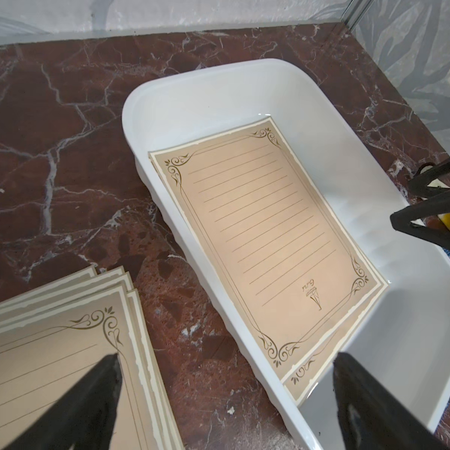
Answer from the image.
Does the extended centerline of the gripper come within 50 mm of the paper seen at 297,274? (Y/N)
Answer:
N.
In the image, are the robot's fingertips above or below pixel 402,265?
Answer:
Below.
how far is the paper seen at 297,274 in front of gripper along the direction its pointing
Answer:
Around 16.7 cm.
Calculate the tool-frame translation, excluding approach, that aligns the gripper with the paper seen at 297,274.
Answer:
7.9 cm to the right / 8.8 cm down.
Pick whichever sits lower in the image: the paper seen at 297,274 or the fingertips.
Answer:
The fingertips.
